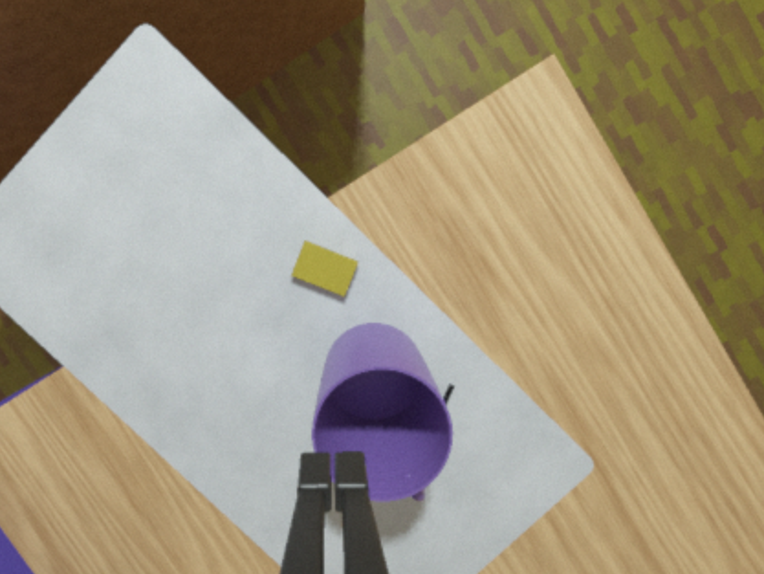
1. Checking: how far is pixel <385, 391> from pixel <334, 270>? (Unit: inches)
4.8 inches
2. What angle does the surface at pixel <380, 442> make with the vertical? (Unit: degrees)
1 degree
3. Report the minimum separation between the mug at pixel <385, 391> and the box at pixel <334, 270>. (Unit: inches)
1.2 inches
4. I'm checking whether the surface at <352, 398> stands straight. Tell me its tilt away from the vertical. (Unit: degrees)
89 degrees
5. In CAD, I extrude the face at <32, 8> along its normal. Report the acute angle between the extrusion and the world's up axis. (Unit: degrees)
90 degrees
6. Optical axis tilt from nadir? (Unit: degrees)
11 degrees
